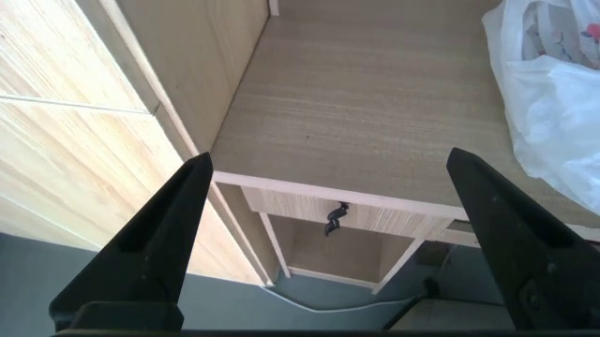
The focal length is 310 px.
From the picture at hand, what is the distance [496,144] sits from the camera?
0.380 meters

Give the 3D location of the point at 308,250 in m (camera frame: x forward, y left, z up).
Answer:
(0.909, -0.023, -0.230)

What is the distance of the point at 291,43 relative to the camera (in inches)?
19.02

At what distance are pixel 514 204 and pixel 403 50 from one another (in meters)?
0.432

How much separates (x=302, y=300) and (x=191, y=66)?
0.830 m

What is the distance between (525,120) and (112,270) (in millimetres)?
394

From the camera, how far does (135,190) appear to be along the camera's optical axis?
0.438m

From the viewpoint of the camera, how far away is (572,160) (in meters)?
0.301

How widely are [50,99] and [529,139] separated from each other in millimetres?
489

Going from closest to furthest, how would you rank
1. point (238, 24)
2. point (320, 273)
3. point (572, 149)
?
point (572, 149), point (238, 24), point (320, 273)

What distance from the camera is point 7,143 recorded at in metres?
0.378

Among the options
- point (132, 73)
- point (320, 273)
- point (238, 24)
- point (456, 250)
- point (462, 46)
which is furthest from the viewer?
point (456, 250)

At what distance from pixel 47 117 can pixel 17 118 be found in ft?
0.142

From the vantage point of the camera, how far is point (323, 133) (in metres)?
0.396

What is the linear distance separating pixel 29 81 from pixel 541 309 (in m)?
0.376

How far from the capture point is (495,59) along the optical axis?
1.290 feet

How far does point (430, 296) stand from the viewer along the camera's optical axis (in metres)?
0.939

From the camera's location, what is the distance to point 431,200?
1.130 feet

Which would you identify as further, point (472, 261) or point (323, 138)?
point (472, 261)

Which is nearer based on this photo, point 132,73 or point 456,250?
point 132,73

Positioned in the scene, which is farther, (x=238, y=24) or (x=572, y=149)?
(x=238, y=24)

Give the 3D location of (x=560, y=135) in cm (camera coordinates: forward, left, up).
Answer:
(30.8, -26.2, 3.9)

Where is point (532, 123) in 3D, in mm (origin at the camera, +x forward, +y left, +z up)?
(325, -247, 54)
